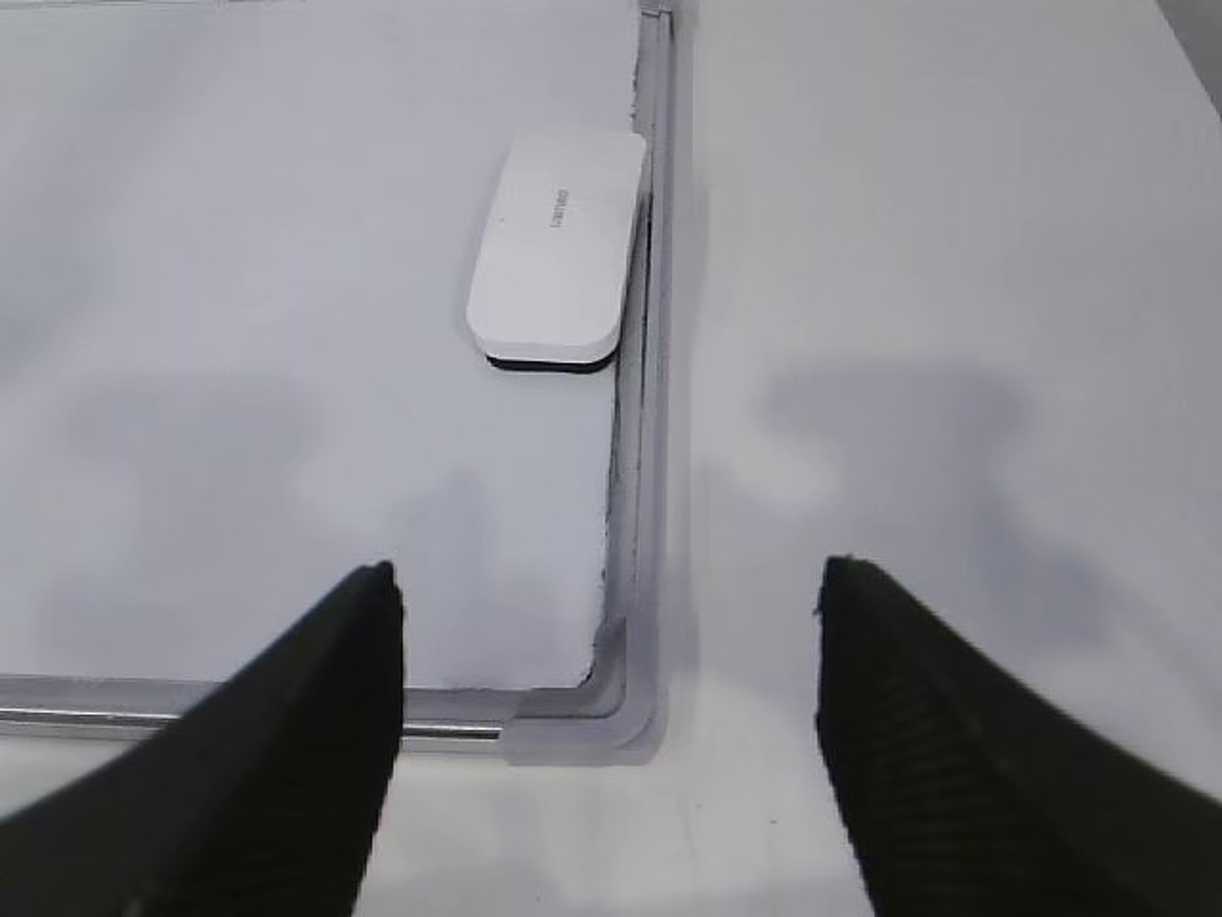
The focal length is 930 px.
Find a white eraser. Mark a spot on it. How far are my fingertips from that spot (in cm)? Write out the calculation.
Where the fingertips would meet: at (606, 620), depth ≈ 12.1 cm
White eraser: at (548, 281), depth ≈ 37.6 cm
Ahead = object depth − fingertip depth = 37.6 − 12.1 = 25.5 cm
Right of the fingertips ≈ -2.6 cm
Down from the fingertips ≈ -8.3 cm
Total distance = √(ahead² + right² + down²) = √(25.5² + (-2.6)² + (-8.3)²) = 26.9 cm
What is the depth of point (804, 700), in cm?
31.5
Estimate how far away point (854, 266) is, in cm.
42.7
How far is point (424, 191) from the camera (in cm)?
46.2
